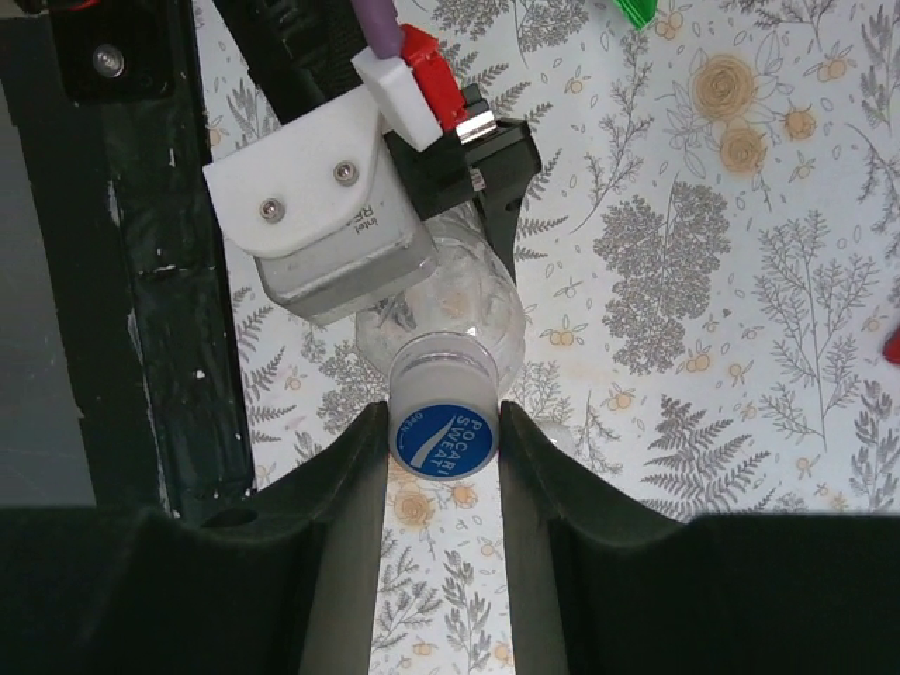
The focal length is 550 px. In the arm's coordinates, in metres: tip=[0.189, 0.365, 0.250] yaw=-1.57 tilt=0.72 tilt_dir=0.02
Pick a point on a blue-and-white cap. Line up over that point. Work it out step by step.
Blue-and-white cap: at (443, 438)
Going straight down, the gripper lands at: (445, 414)
Error right in the picture ~ -0.001 m
Error up in the picture ~ -0.002 m
Picture right, in the arm's axes = (cos(yaw), sin(yaw)) = (cos(-1.57), sin(-1.57)) = (0.001, -1.000)
Picture up, in the arm's axes = (-sin(yaw), cos(yaw)) = (1.000, 0.001)
Move = error right * picture right + error up * picture up = -0.001 * (0.001, -1.000) + (-0.002) * (1.000, 0.001) = (-0.002, 0.001) m
New position = tip + move = (0.189, 0.365) + (-0.002, 0.001) = (0.187, 0.366) m
Distance to move = sqrt((-0.002)**2 + 0.001**2) = 0.002 m
Lined up already (within 0.02 m)? 0.002 < 0.02, so yes
